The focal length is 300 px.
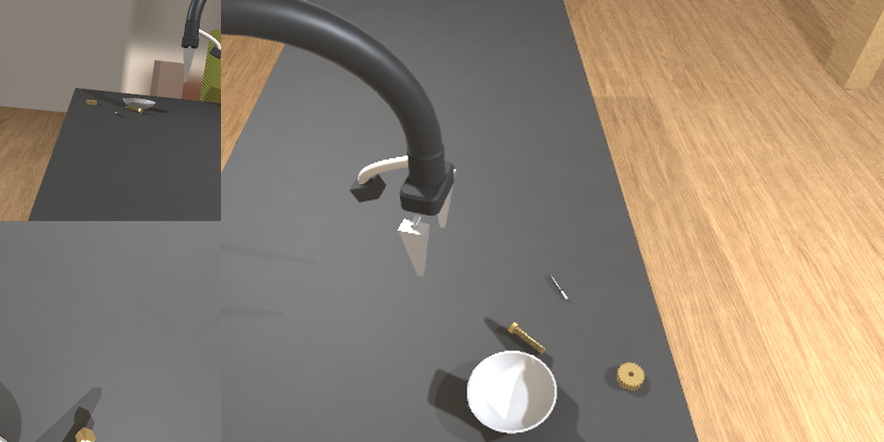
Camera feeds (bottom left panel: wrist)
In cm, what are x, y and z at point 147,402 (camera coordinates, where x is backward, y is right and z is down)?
(-26.0, 3.2, 6.2)

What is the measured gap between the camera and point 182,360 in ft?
0.79

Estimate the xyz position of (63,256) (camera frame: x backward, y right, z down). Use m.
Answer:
(-0.205, -0.032, -0.051)

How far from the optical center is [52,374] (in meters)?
0.25

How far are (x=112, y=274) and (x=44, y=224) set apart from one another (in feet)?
0.18

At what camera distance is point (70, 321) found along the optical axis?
0.23m

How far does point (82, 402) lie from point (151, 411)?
0.06 metres

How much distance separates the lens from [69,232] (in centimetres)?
19.8

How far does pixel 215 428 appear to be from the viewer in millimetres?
274

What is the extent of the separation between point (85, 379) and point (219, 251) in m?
0.14

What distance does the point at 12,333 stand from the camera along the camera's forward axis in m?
0.23

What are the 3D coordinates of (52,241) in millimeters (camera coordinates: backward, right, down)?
(-200, -39, -61)

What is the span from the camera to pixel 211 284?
0.699 ft

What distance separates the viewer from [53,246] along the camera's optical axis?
0.20m

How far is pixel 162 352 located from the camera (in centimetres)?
23.8
